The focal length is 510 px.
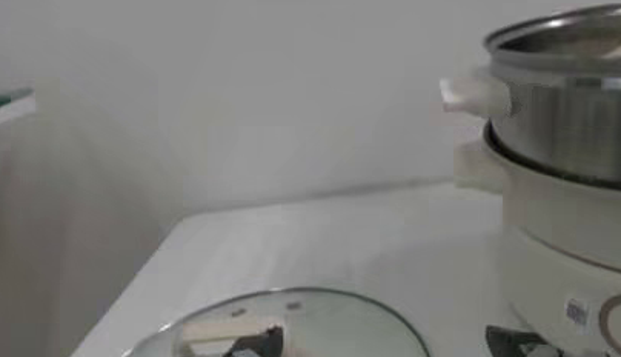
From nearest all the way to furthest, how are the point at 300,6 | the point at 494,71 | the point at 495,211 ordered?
1. the point at 494,71
2. the point at 495,211
3. the point at 300,6

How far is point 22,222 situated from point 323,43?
21.48 inches

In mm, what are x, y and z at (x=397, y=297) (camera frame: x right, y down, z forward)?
(82, 111, 463)

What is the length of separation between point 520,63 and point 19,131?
0.715m

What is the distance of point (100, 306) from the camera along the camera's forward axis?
2.827ft

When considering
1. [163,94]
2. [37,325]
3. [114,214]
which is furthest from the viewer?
[37,325]

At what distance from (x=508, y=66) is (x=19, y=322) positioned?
35.65 inches

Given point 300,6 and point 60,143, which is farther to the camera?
point 60,143

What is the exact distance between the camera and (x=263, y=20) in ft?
2.202

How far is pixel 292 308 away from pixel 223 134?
33.2 centimetres

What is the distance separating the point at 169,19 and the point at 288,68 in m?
0.162

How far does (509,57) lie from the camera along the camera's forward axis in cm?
32.2

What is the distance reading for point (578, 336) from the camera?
31.8 centimetres

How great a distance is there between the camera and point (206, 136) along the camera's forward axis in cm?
73.7

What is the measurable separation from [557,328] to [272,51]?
0.493 metres

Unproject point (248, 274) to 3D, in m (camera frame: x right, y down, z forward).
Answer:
(-0.068, 0.107, 0.564)

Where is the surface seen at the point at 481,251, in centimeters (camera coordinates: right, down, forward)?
(17.8, 7.5, 50.8)

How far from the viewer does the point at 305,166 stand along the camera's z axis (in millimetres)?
732

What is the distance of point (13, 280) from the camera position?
0.865 m

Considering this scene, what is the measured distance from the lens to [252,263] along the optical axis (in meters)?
0.585

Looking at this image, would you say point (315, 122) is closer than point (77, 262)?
Yes

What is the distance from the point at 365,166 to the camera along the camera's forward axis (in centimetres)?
71.9

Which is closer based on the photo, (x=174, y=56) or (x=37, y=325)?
(x=174, y=56)
